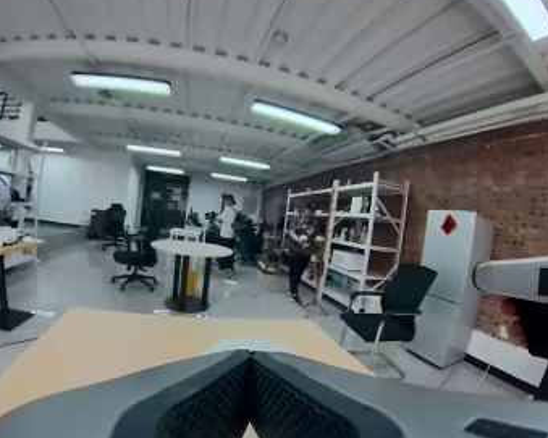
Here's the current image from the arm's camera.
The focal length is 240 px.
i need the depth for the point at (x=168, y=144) 489.4 centimetres from the camera.
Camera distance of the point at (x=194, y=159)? 530.4 centimetres or so.
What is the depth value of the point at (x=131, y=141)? 460.7 centimetres from the camera.
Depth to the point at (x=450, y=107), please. About 266.6 centimetres.
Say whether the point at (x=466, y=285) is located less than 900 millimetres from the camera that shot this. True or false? False.
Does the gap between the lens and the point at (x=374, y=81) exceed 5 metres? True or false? False.
